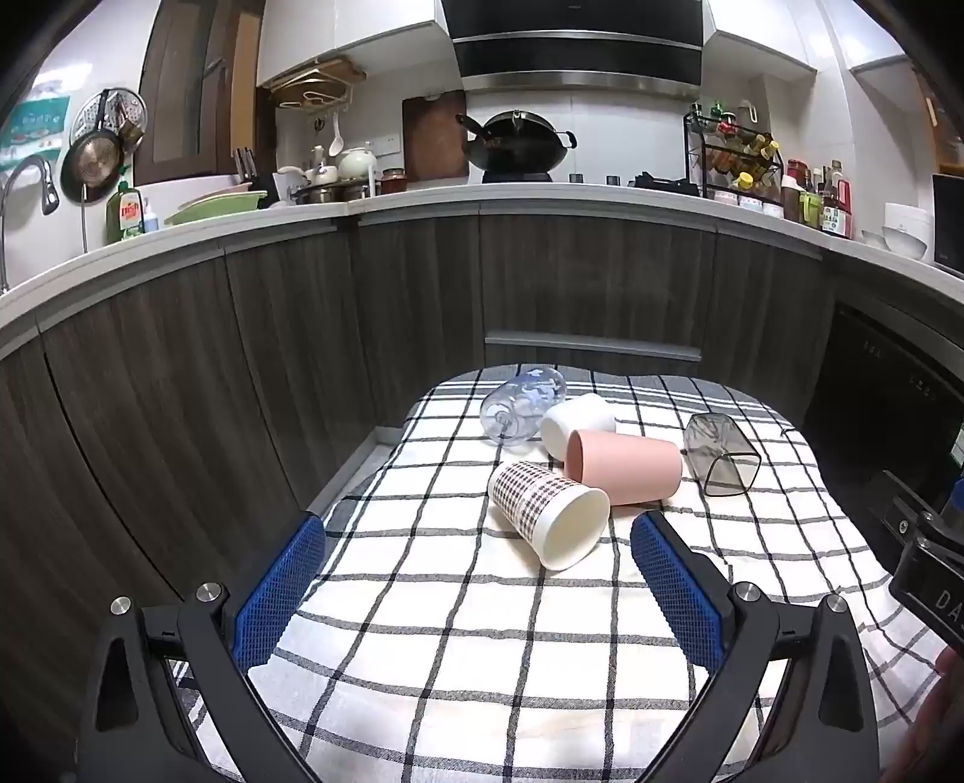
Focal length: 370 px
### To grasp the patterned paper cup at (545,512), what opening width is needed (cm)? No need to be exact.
Just about 6 cm.

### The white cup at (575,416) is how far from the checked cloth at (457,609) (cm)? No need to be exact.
Best guess: 22 cm.

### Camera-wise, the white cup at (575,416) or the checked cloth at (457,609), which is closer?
the checked cloth

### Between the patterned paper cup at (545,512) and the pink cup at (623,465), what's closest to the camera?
I'd say the patterned paper cup.

